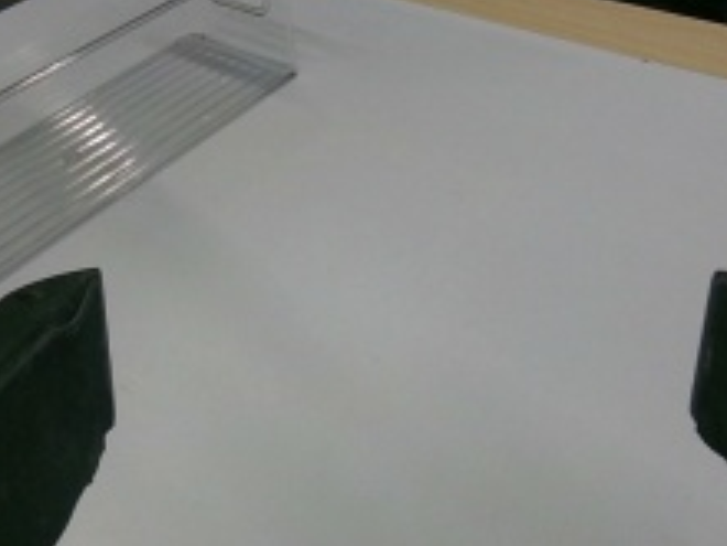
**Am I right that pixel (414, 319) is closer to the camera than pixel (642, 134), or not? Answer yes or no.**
yes

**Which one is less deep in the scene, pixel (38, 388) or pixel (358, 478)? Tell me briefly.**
Looks like pixel (38, 388).

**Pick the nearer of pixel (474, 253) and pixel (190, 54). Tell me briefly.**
Should be pixel (474, 253).

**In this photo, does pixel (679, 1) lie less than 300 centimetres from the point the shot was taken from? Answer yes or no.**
yes

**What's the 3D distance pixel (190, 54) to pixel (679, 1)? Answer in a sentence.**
I get 157.1 centimetres.

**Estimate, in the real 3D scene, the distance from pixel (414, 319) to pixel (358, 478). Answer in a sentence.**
I get 6.6 centimetres.

